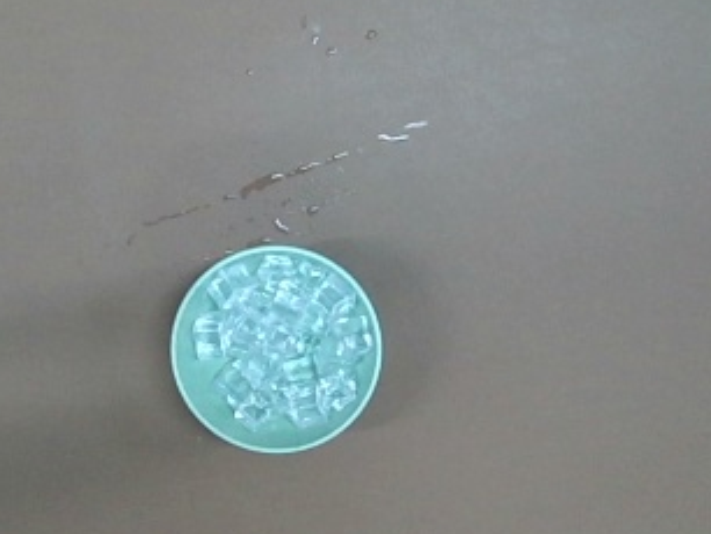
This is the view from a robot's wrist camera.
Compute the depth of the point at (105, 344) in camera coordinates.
Around 61.6 cm.
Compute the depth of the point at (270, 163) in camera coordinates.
Around 60.7 cm.
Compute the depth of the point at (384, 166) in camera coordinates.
Around 61.0 cm.
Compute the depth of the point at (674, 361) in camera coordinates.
Around 63.2 cm.
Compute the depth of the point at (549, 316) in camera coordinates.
Around 62.5 cm.
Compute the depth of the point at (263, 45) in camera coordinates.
Around 59.8 cm.
